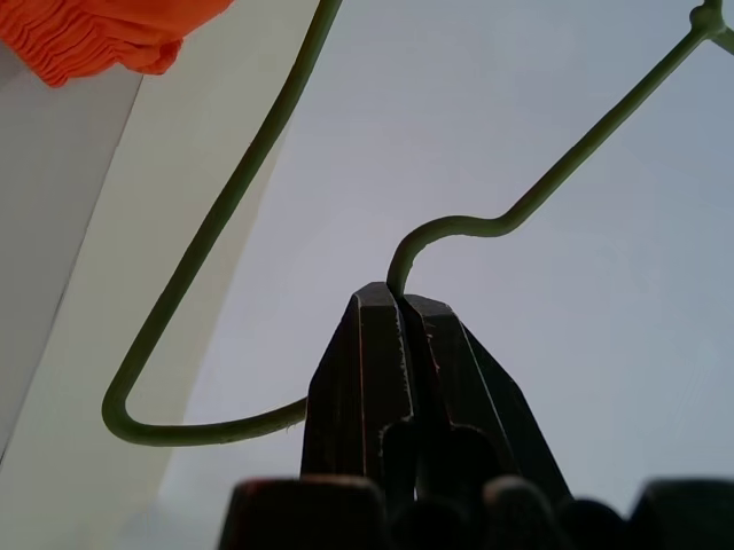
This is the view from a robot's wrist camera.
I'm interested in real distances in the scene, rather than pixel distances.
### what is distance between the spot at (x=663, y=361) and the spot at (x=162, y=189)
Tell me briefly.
My estimate is 59.6 cm.

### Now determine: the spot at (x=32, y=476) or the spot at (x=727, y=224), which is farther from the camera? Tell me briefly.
The spot at (x=727, y=224) is deeper.

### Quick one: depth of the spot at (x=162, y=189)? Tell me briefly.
The camera is 35.9 cm from the spot at (x=162, y=189).

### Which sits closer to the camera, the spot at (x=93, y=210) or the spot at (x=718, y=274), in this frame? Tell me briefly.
The nearer one is the spot at (x=93, y=210).

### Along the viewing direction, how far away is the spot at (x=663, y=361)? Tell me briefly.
I'd estimate 55.7 cm.

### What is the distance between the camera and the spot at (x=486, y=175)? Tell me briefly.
The spot at (x=486, y=175) sits about 55.2 cm away.

